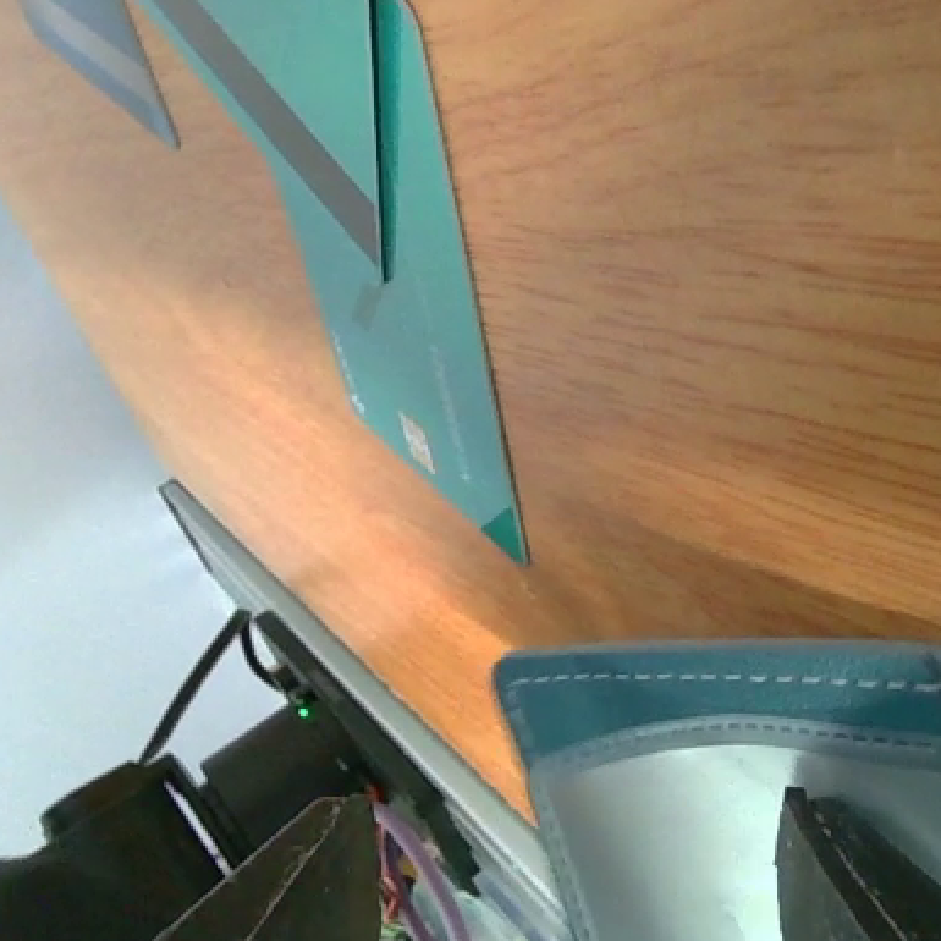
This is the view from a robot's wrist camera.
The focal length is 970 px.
The gripper needs to line up with the teal card seen at (311, 54); what side-to-side move does that take (cm)? Round it. 3 cm left
How far ahead along the tool axis is the teal card seen at (311, 54) from the TCP (cm)? Round it. 5 cm
